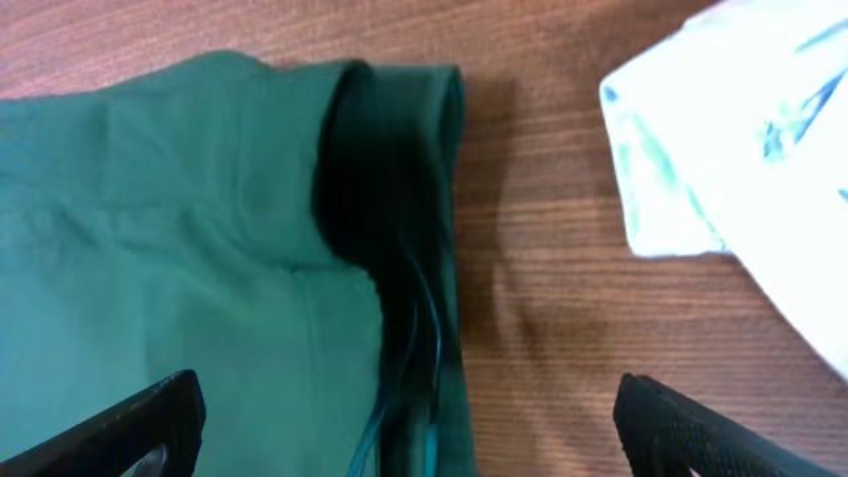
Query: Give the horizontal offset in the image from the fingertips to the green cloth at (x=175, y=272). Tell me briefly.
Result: About 0.108 meters left.
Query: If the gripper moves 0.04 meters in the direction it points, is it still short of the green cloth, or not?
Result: Yes.
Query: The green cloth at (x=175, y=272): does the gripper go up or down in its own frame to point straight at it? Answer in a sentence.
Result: Go down.
